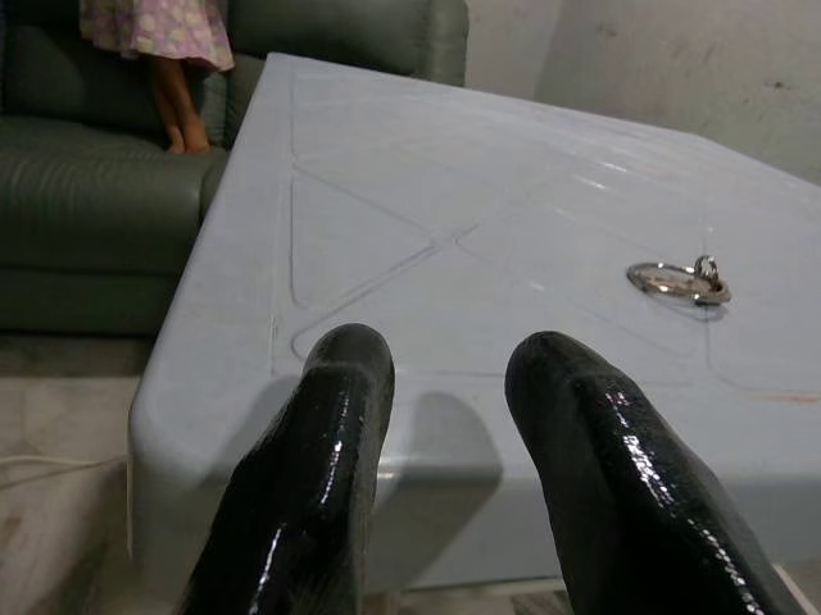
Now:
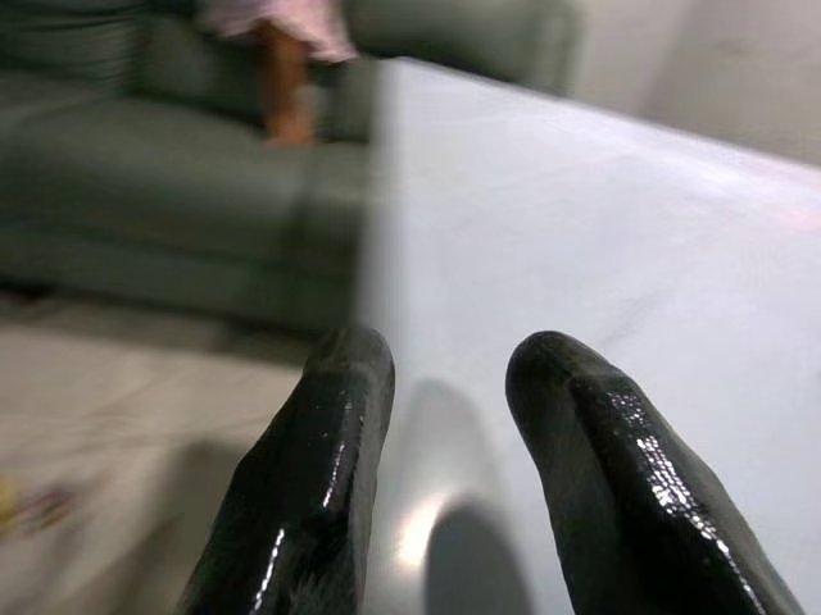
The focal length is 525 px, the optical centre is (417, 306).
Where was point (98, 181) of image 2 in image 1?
out of view
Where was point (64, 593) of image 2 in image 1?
out of view
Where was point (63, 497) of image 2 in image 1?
out of view
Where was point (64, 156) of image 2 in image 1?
out of view
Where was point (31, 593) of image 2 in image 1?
out of view
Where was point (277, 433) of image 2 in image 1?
on the gripper
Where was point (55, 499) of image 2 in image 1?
out of view
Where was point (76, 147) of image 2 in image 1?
out of view
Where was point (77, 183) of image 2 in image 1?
out of view
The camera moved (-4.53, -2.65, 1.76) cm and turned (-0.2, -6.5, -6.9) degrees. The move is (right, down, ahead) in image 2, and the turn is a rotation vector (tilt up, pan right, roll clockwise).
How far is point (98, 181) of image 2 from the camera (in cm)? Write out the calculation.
Same point in image 1: out of view, so can't triangulate
Depth by eye ≈ 94.6 cm
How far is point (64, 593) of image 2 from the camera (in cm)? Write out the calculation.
Same point in image 1: out of view, so can't triangulate
Depth by eye ≈ 77.8 cm
